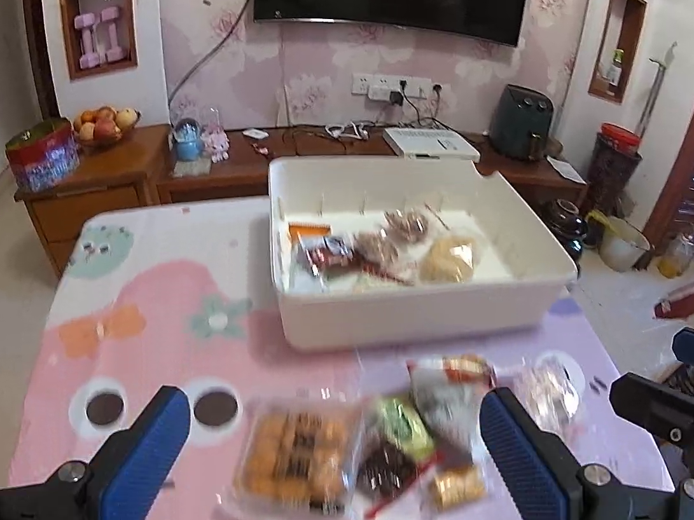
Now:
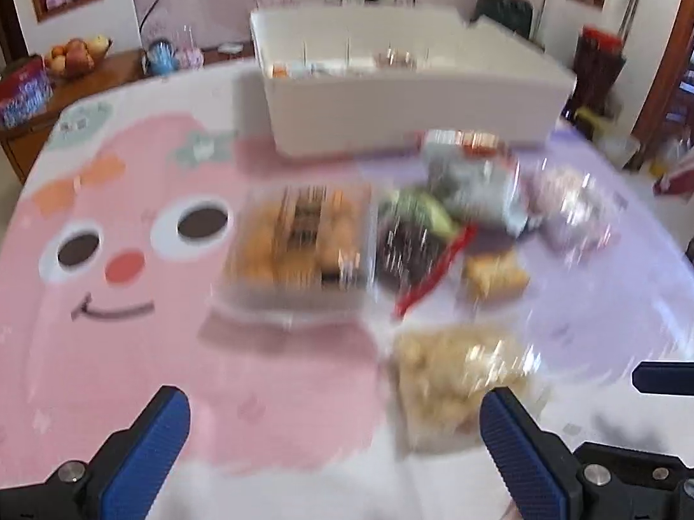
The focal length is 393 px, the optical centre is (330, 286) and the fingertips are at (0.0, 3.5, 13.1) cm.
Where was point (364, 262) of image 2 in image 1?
[346, 488]
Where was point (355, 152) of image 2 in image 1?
[357, 345]
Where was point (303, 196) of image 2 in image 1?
[302, 420]
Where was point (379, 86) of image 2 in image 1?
[381, 303]
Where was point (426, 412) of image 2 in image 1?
out of view
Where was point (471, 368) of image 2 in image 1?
out of view
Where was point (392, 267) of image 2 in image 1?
[369, 486]
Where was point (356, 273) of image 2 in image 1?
[337, 503]
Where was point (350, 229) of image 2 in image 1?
[337, 459]
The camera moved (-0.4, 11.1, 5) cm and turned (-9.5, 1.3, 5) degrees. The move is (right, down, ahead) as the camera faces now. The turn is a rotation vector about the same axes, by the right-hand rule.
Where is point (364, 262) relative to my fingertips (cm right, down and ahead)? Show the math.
Same point in image 1: (346, 488)
Lens distortion: too large to triangulate
Depth by eye ~ 21.2 cm
Right of the camera = (x - centre x) * depth / focal length = (364 - 330) * 21.2 / 393 = 1.8 cm
Down from the camera = (y - centre y) * depth / focal length = (262 - 286) * 21.2 / 393 = -1.3 cm
Offset = (right, down, depth) - fingertips = (1.8, -1.3, 21.2) - (0.0, 3.5, 13.1) = (1.8, -4.8, 8.1) cm
Between the fingers? no
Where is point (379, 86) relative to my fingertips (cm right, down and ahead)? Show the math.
Same point in image 1: (381, 303)
Lens distortion: too large to triangulate
Depth by eye ~ 27.8 cm
Right of the camera ~ 3.9 cm
Down from the camera ~ -15.7 cm
Offset = (right, down, depth) - fingertips = (3.9, -15.7, 27.8) - (0.0, 3.5, 13.1) = (3.9, -19.2, 14.7) cm
Between the fingers? no
